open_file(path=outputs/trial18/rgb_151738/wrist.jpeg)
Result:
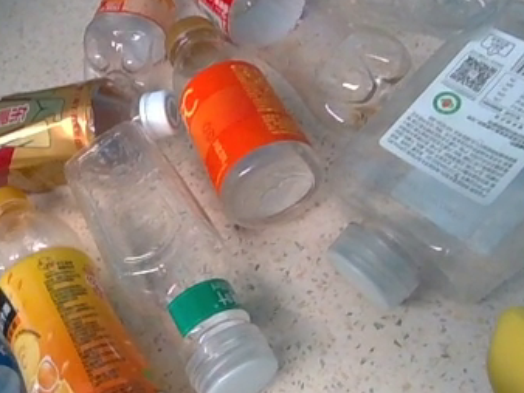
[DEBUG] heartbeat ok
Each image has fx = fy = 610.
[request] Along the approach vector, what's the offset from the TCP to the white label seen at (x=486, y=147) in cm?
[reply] 16.8
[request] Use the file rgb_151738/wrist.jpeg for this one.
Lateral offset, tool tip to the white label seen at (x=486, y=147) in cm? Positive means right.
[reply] +13.6
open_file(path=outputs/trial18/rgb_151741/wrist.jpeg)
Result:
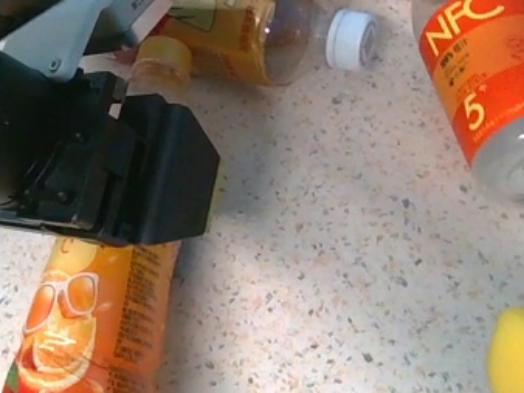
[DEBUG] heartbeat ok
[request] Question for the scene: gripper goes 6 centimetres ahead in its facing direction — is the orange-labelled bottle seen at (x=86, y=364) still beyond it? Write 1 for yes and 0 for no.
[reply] 1
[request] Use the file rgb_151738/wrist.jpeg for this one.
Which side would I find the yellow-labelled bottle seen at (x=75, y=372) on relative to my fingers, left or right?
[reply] left
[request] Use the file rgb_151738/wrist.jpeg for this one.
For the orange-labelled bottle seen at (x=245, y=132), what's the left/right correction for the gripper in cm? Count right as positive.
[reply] +3.3
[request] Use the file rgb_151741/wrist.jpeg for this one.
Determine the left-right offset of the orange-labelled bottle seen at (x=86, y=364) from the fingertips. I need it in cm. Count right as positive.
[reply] -3.6
